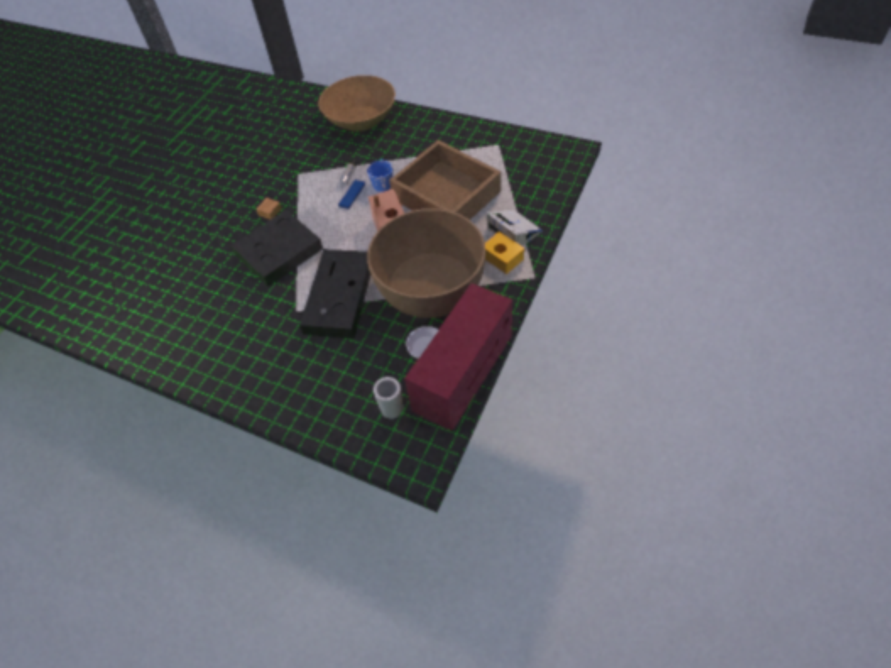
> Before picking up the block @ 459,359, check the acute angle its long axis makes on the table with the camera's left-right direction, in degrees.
Roughly 60°
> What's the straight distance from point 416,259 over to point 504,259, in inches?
Roughly 6 inches
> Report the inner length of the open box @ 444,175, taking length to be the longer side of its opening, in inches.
Roughly 6 inches
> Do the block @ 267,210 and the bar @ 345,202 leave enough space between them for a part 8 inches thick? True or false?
False
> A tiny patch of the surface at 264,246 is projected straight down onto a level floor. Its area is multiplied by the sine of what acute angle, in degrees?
Roughly 89°
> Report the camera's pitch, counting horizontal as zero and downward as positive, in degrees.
Roughly 55°
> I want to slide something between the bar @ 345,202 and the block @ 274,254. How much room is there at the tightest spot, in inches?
Roughly 4 inches
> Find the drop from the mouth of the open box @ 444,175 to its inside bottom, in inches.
Roughly 2 inches
